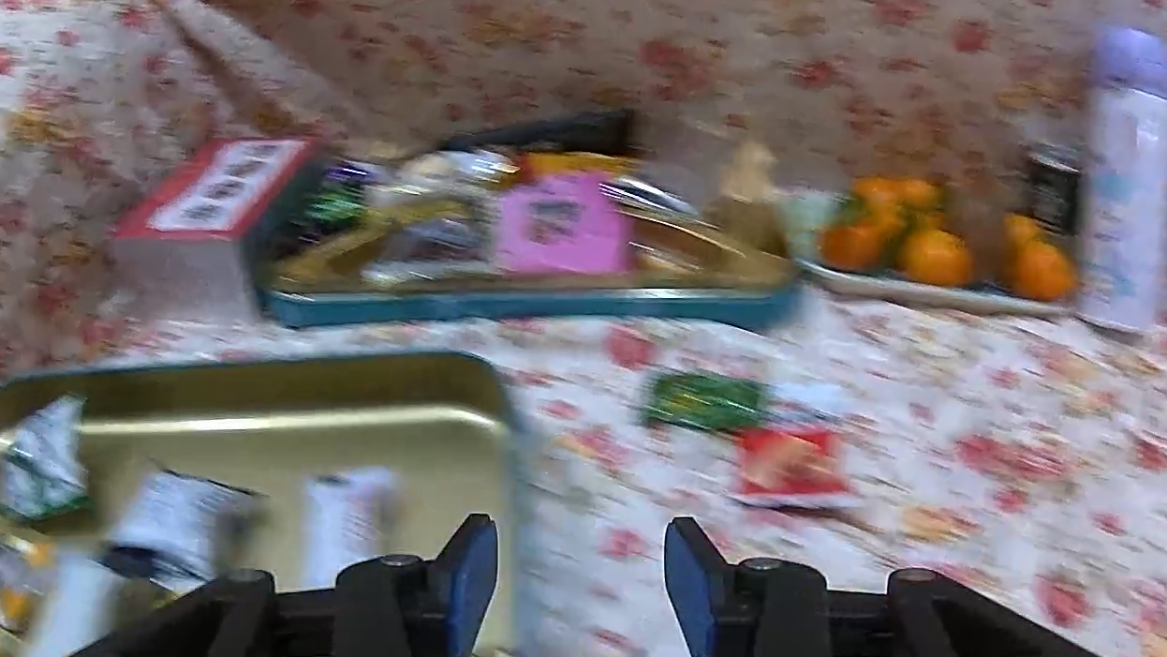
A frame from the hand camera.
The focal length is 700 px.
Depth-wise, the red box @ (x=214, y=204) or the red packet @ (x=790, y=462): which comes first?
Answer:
the red packet
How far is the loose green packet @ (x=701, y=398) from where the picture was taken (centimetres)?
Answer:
about 30.4 centimetres
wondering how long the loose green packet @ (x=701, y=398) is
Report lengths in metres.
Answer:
about 0.057 metres
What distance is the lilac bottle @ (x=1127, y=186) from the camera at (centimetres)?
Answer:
about 32.1 centimetres
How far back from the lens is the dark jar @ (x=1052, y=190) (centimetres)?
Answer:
about 38.8 centimetres
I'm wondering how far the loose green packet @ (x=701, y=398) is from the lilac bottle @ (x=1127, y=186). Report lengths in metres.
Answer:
about 0.303 metres
